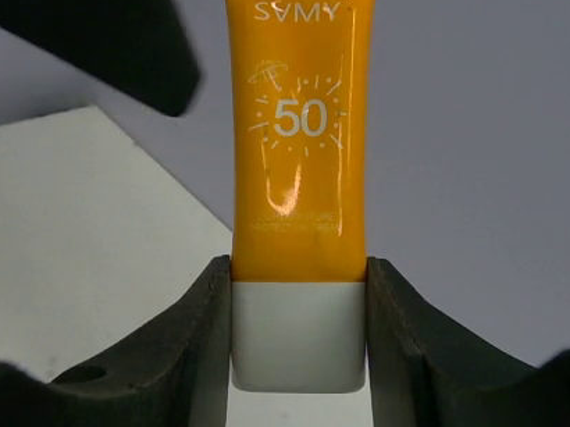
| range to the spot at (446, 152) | 16.9 inches |
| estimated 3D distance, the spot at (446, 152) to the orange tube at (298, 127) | 12.9 inches |
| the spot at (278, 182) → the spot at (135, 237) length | 18.5 inches |
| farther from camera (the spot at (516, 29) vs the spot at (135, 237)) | The spot at (135, 237) |
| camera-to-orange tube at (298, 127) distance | 5.1 inches |
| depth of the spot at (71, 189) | 23.4 inches |
